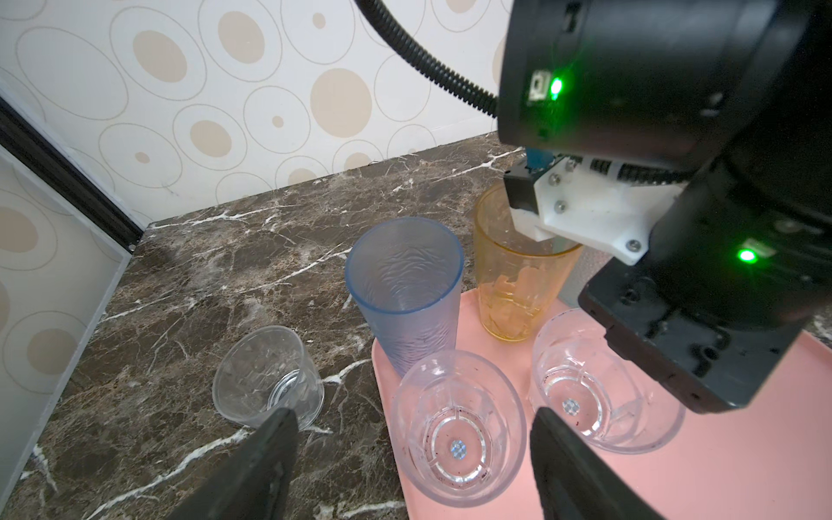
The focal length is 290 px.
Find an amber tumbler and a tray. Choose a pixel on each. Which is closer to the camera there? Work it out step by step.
Amber tumbler: at (521, 268), depth: about 19.8 cm
Tray: at (743, 464), depth: about 22.0 cm
Compare the depths: 19.8 < 22.0
Answer: amber tumbler
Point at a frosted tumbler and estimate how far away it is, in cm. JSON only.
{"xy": [397, 251], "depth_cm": 23.4}
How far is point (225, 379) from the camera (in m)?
0.241
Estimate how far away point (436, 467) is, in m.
0.242
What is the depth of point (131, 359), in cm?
34.9
